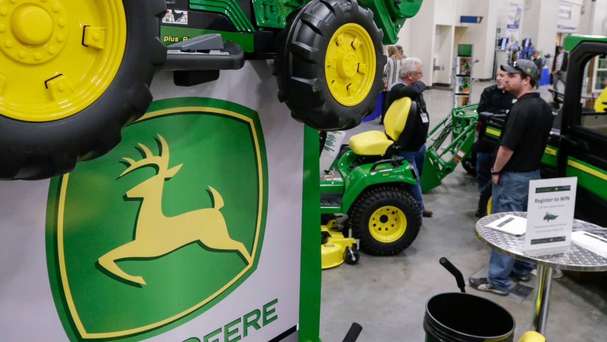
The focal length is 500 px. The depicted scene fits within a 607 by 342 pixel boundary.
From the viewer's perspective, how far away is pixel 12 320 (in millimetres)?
990

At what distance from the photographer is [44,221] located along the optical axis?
100 cm

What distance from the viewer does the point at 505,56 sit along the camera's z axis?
15982 mm

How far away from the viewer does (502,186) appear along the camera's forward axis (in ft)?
13.8

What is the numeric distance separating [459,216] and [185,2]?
522cm

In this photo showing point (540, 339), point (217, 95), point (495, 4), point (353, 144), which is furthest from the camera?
point (495, 4)

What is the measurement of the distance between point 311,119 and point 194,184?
1.19 feet

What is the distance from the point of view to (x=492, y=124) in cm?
532

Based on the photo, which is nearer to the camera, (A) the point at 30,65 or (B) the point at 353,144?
(A) the point at 30,65

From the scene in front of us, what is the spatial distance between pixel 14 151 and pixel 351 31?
38.3 inches

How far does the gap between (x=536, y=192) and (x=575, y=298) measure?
2.37 metres

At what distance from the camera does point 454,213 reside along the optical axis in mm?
5957

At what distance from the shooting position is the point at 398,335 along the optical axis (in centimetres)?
364

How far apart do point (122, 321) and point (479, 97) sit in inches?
605

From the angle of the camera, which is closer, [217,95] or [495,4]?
[217,95]

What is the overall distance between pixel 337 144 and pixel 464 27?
1386 cm

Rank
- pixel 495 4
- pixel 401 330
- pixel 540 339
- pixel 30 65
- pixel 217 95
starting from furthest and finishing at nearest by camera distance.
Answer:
pixel 495 4 → pixel 401 330 → pixel 540 339 → pixel 217 95 → pixel 30 65

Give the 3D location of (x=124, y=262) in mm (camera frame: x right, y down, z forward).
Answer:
(-414, 206, 1160)

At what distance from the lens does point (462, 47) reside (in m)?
9.90

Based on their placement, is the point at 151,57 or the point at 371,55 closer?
the point at 151,57

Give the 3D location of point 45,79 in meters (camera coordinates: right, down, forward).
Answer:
(-0.42, -0.15, 0.78)

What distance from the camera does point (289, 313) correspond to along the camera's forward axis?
5.67ft

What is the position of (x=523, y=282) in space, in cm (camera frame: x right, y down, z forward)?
(188, 94, 443)
